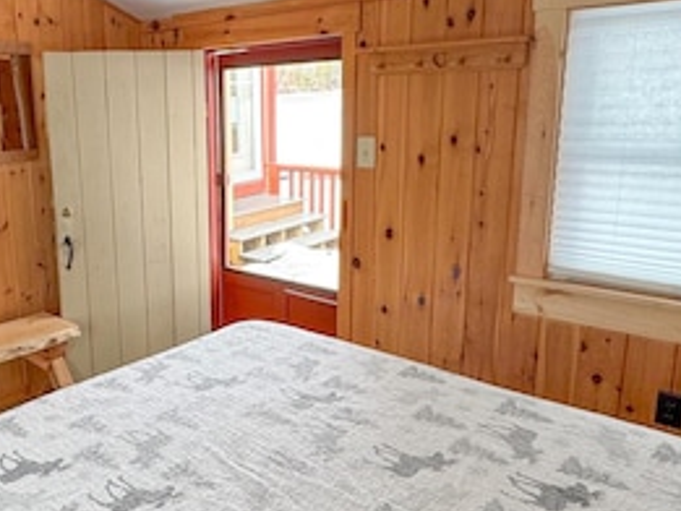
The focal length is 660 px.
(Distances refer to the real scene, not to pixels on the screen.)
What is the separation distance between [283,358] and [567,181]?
121 cm

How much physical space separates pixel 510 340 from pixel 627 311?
394 mm

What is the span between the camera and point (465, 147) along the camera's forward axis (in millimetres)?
2670

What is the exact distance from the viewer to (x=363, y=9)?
2785mm

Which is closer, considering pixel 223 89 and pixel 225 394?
pixel 225 394

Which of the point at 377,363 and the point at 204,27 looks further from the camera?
the point at 204,27

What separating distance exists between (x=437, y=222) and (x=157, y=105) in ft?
4.57

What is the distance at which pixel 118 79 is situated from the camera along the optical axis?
9.51 ft

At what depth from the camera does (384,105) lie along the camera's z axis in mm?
2820

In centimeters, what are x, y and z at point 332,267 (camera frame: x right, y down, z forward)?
(-10, 6, 405)

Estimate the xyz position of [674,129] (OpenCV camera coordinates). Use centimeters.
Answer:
(97, -40, 239)

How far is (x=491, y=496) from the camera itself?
141 cm

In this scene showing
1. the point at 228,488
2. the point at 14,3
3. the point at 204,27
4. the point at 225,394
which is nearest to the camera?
the point at 228,488

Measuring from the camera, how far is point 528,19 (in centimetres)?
247

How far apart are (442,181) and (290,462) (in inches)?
61.5

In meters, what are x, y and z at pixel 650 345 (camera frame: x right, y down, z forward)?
(0.96, 0.29, 2.55)

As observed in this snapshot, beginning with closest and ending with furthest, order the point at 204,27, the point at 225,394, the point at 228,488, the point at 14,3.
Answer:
the point at 228,488
the point at 225,394
the point at 14,3
the point at 204,27

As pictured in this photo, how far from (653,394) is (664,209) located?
62 cm

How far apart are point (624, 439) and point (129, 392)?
116 cm

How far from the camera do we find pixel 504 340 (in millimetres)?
2751

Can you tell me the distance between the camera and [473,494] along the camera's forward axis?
1.42 m

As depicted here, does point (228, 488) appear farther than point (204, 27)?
No

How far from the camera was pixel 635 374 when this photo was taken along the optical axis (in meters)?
2.59
